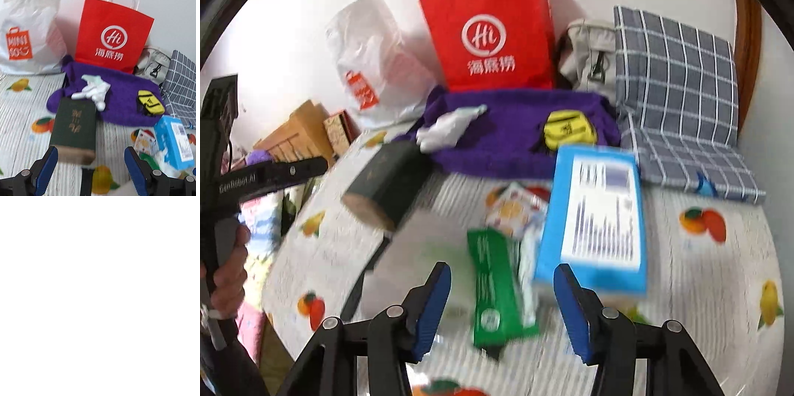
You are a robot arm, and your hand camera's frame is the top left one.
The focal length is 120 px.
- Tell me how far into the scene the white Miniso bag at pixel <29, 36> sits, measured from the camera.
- 9.9 inches
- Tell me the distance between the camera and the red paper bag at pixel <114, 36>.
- 14.2 inches
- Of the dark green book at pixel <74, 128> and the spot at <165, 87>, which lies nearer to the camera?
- the dark green book at pixel <74, 128>
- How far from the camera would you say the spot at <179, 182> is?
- 2.2 inches
